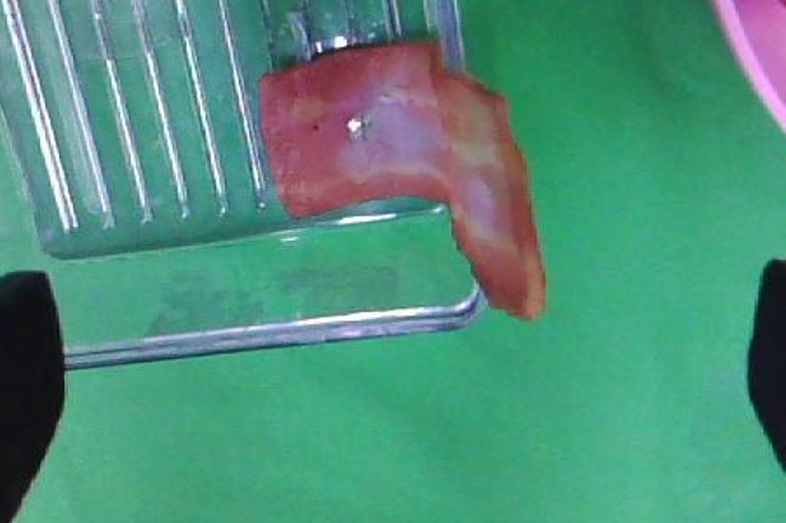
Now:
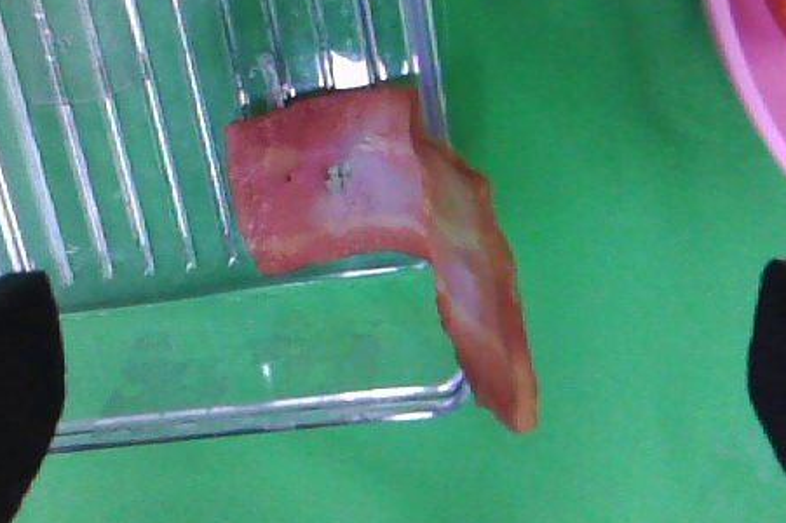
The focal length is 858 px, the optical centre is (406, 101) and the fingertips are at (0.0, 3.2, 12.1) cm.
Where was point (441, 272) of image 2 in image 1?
[458, 198]
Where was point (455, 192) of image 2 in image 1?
[474, 114]
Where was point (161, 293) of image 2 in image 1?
[195, 236]
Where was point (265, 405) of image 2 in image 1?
[297, 323]
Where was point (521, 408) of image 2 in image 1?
[531, 295]
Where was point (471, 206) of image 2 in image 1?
[489, 123]
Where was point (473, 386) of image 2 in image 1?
[486, 292]
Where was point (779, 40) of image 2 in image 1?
out of view
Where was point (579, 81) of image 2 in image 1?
[584, 39]
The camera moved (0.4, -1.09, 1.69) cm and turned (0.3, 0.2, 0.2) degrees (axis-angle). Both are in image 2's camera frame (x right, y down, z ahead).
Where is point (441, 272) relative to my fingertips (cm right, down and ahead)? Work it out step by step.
Same point in image 1: (458, 198)
Lens distortion: small
With the camera's turn undone = (458, 198) rotated by (-0.3, -0.2, -0.2) degrees = (455, 202)
Parallax in y = 202 − 272 = -70 px
Pixels from centre = 202 − 101 = 101 px
Depth = (focal length × move down − pixels from centre × move ahead) / parallax = (858 × (-1.09) − 101 × 1.69) / (-70) = (-935.22 − 170.69) / (-70) = -1105.91 / (-70) = 15.8 cm
Right of the camera = (x − centre x) × depth / focal length = (441 − 406) × 15.8 / 858 = 0.6 cm
Down from the camera = (y − centre y) × depth / focal length = (272 − 101) × 15.8 / 858 = 3.1 cm
Offset = (right, down, depth) − fingertips = (0.6, 3.1, 15.8) − (0.0, 3.2, 12.1) = (0.6, -0.1, 3.7) cm
Between the fingers? no
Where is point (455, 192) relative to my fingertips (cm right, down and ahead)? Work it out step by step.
Same point in image 1: (474, 114)
Lens distortion: small
With the camera's turn undone = (474, 114) rotated by (-0.3, -0.2, -0.2) degrees = (471, 118)
Parallax in y = 118 − 192 = -74 px
Pixels from centre = 118 − 101 = 17 px
Depth = (focal length × move down − pixels from centre × move ahead) / parallax = (858 × (-1.09) − 17 × 1.69) / (-74) = (-935.22 − 28.73) / (-74) = -963.95 / (-74) = 13.0 cm
Right of the camera = (x − centre x) × depth / focal length = (455 − 406) × 13.0 / 858 = 0.7 cm
Down from the camera = (y − centre y) × depth / focal length = (192 − 101) × 13.0 / 858 = 1.4 cm
Offset = (right, down, depth) − fingertips = (0.7, 1.4, 13.0) − (0.0, 3.2, 12.1) = (0.7, -1.8, 0.9) cm
Between the fingers? maybe
